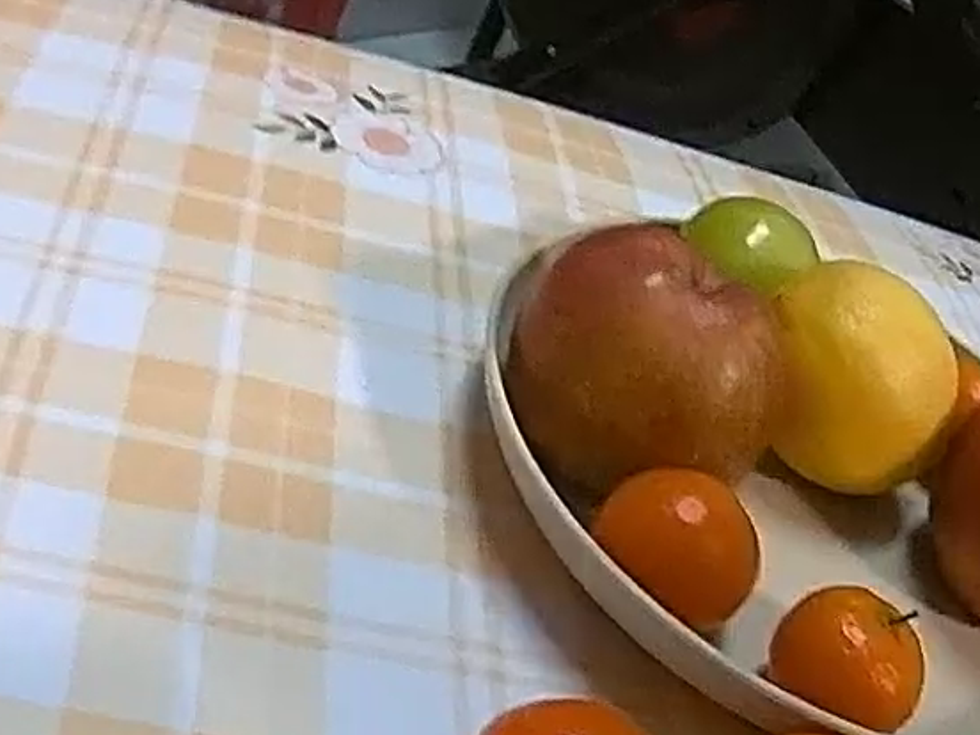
1. After rotating the image 180 degrees, would the green fruit seen at [760, 244] be shown higher than the round yellow lemon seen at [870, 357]?
[A] no
[B] yes
A
2. If the image is rotated 180 degrees, which side of the round yellow lemon does the tangerine seen at [671, 524] end up on: left or right?
[A] right
[B] left
A
3. If the round yellow lemon and the tangerine seen at [671, 524] swapped places, would the round yellow lemon end up farther left in the picture?
[A] yes
[B] no
A
4. A hand reaching in from which edge of the photo is more likely to knock the green fruit seen at [760, 244], right or left?
[A] left
[B] right
B
